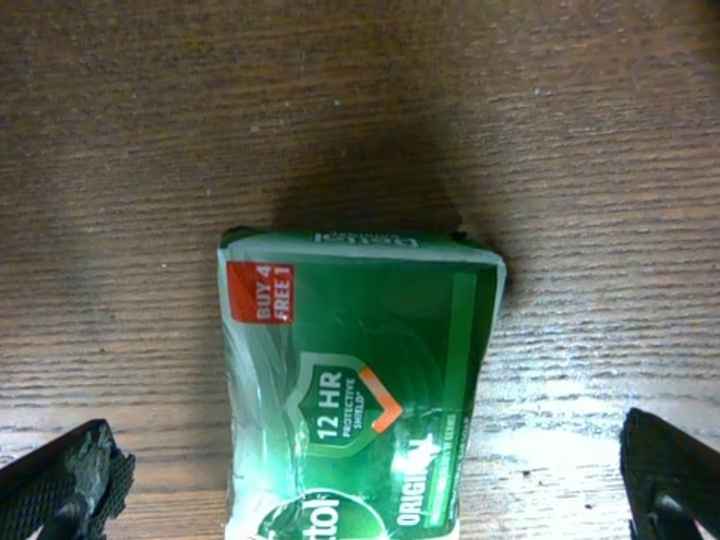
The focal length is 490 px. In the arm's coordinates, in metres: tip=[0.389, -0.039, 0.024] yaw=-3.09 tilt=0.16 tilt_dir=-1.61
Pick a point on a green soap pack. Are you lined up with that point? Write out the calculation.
Green soap pack: at (360, 309)
Where the gripper would land: (346, 447)
Gap right in the picture ≈ 0.002 m
Gap up in the picture ≈ 0.028 m
Picture right, in the arm's axes = (cos(yaw), sin(yaw)) = (cos(-3.09), sin(-3.09)) = (-0.999, -0.052)
Picture up, in the arm's axes = (-sin(yaw), cos(yaw)) = (0.052, -0.999)
Move = gap right · picture right + gap up · picture up = 0.002 · (-0.999, -0.052) + 0.028 · (0.052, -0.999) = (-0.001, -0.028) m
Goal = tip + move = (0.389, -0.039) + (-0.001, -0.028) = (0.388, -0.067) m
Length of the move = √((-0.001)² + (-0.028)²) = 0.028 m
Lined up (within 0.02 m)? 0.028 ≥ 0.02, so no
